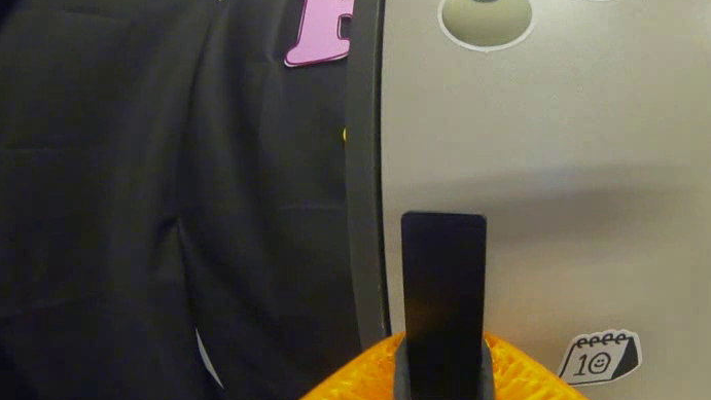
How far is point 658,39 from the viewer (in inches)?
3.43

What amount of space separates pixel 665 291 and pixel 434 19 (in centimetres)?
19.6

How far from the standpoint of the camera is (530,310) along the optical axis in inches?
5.22

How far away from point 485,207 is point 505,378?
0.278ft

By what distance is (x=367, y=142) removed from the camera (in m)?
0.165

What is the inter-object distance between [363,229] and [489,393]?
10.8 centimetres

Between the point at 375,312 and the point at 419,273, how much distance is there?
6.3 cm

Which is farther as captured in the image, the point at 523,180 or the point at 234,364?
the point at 234,364

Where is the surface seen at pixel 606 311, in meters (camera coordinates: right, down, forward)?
(0.114, 0.062, 0.113)

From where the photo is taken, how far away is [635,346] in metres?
0.106

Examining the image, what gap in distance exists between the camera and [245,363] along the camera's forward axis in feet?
2.735

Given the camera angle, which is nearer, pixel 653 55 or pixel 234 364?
pixel 653 55

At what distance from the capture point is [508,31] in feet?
0.411

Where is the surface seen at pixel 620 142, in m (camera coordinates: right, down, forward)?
(0.112, -0.029, 0.105)

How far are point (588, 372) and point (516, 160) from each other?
0.136m

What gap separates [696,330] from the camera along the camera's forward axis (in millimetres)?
87

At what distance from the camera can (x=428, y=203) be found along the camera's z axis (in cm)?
15.3

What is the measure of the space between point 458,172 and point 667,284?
0.123 m

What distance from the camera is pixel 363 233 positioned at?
0.557 feet

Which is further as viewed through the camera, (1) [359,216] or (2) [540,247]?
(1) [359,216]

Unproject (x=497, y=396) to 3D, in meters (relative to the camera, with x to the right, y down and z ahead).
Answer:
(0.040, 0.072, 0.080)
